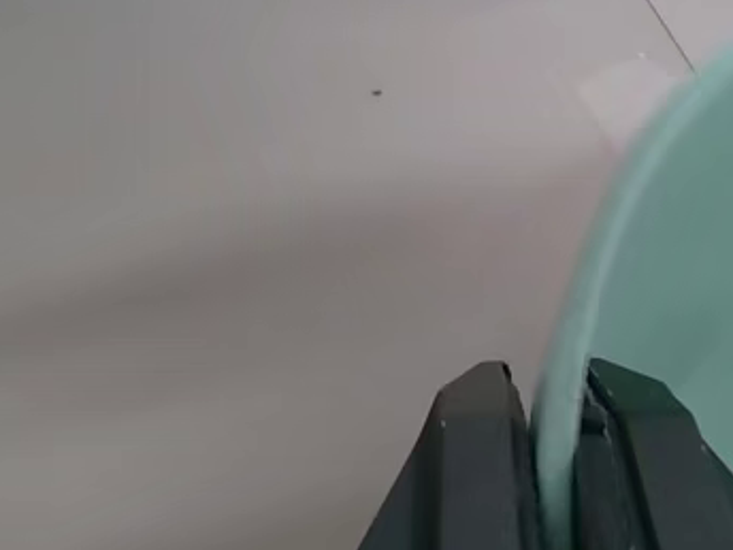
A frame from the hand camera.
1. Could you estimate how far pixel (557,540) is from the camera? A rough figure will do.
Pixel (557,540) sits 7 cm from the camera.
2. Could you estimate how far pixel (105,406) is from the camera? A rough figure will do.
Pixel (105,406) sits 12 cm from the camera.
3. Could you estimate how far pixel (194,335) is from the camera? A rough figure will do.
Pixel (194,335) sits 13 cm from the camera.
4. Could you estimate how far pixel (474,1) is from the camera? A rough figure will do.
Pixel (474,1) sits 18 cm from the camera.
